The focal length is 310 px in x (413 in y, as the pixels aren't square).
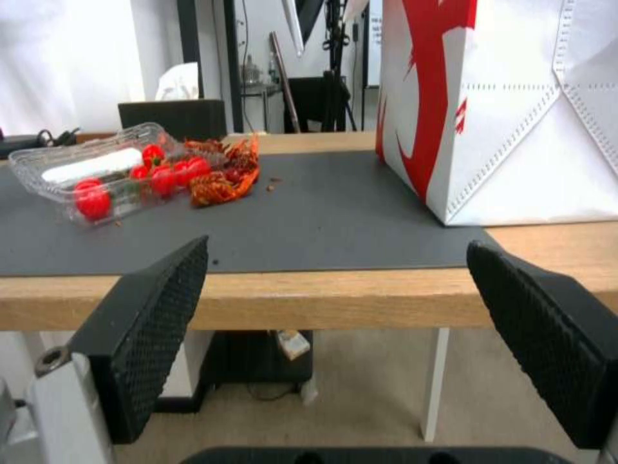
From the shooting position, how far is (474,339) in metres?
1.366

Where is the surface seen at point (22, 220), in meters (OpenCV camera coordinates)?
(-0.331, -0.009, 0.357)

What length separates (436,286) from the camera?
0.715 ft

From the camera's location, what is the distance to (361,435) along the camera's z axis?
1.058 m

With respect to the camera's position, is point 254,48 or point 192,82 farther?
point 254,48

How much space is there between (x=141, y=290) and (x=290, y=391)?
121.4 cm

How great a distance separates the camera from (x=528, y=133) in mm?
277

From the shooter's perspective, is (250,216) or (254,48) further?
(254,48)

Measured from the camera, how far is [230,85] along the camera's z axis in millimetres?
1353

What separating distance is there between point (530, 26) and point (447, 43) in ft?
0.210

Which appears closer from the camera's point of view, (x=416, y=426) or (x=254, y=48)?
(x=416, y=426)

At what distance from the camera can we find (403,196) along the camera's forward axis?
37.4cm

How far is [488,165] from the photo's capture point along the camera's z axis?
28.1cm

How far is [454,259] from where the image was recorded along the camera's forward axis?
0.247 m

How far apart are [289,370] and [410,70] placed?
41.47 inches

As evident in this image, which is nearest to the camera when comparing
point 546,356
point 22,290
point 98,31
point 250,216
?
point 546,356

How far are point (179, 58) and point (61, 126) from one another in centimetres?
37.4

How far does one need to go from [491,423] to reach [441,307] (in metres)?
1.084

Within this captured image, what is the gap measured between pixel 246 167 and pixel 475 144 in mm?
304

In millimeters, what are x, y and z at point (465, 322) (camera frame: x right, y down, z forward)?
(107, 47, 214)

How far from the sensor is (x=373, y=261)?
0.820 ft

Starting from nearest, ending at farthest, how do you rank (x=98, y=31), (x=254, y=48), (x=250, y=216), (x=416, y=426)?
(x=250, y=216) → (x=98, y=31) → (x=416, y=426) → (x=254, y=48)

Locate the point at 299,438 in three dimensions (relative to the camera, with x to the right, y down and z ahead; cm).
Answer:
(-3.7, 52.7, 105.6)
